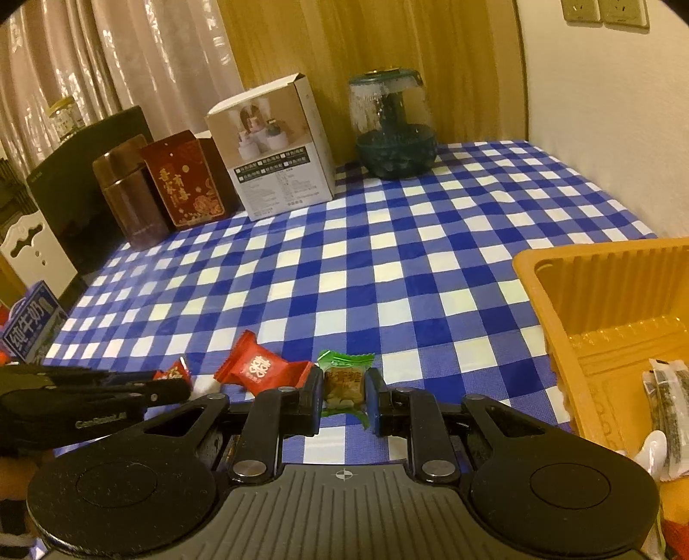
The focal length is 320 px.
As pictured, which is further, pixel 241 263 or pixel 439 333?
pixel 241 263

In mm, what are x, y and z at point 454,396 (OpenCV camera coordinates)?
(74, 65, 195)

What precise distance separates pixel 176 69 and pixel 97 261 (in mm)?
913

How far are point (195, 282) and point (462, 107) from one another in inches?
20.36

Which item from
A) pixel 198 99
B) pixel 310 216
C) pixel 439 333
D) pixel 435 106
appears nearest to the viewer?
pixel 439 333

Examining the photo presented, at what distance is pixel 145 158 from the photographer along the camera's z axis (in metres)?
0.414

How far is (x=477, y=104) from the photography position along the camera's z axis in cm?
46.6

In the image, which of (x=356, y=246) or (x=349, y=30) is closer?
(x=356, y=246)

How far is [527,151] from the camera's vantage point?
0.456 meters

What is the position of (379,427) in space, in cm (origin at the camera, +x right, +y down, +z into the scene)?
(1.2, 4.0, 9.3)

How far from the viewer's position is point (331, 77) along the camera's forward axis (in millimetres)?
440

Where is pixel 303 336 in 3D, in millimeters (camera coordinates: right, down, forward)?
(-31, 33, 269)

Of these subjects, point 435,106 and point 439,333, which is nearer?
point 439,333

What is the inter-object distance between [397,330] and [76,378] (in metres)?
0.253

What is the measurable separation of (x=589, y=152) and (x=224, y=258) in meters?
0.548

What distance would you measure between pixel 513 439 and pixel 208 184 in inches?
20.07

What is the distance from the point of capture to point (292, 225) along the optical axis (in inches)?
16.48

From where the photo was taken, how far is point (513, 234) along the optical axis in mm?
303

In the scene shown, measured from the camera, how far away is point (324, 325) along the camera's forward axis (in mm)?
273

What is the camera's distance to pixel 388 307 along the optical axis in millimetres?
270

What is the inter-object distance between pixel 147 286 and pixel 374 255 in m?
0.317

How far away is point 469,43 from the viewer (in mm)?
390

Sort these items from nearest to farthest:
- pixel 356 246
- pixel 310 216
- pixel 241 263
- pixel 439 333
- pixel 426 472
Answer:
pixel 426 472 < pixel 439 333 < pixel 356 246 < pixel 241 263 < pixel 310 216
